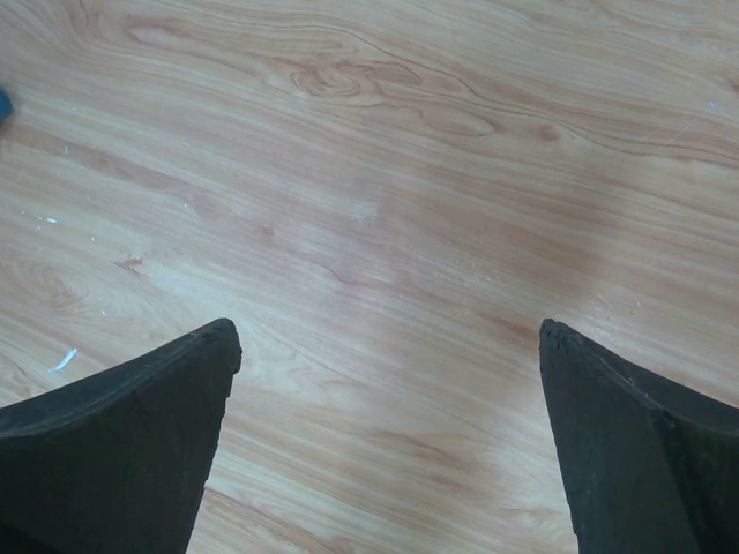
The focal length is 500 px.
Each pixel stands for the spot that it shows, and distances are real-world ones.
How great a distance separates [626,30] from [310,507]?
35.1 centimetres

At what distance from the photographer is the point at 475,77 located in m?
0.279

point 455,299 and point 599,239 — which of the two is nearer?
point 599,239

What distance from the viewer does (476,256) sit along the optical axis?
29.0cm

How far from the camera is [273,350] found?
337 millimetres

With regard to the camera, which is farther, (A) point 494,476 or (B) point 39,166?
(B) point 39,166

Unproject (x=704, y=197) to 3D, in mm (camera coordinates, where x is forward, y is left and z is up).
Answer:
(250, -178, 42)

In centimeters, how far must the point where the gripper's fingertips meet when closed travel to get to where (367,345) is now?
16.9

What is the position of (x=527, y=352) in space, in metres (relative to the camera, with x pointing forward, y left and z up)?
(0.287, -0.093, -0.045)

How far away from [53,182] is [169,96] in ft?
0.379

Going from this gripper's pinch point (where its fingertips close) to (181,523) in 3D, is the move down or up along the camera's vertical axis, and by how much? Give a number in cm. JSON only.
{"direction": "down", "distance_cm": 3.9}

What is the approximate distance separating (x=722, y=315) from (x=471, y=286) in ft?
0.446

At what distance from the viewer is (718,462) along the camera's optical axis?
5.9cm

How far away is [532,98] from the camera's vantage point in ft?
0.889

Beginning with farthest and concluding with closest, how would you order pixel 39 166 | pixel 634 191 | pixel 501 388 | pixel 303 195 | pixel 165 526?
pixel 39 166, pixel 303 195, pixel 501 388, pixel 634 191, pixel 165 526

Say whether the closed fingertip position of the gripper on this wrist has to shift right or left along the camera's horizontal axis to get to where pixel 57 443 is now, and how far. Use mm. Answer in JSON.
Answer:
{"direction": "left", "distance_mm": 50}

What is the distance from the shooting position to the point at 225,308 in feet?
1.129

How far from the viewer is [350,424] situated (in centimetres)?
32.6

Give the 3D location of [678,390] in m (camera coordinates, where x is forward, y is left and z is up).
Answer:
(0.087, -0.057, -0.021)

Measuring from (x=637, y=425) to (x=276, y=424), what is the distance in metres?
0.292

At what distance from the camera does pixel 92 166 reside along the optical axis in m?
0.363

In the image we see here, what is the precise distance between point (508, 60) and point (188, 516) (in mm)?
264

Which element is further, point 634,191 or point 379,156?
point 379,156

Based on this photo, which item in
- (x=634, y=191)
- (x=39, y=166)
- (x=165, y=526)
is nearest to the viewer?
(x=165, y=526)

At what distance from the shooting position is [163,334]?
361mm

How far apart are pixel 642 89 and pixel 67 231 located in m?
0.392

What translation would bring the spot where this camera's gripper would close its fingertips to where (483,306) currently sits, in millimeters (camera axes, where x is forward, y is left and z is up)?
(142, -64, 0)
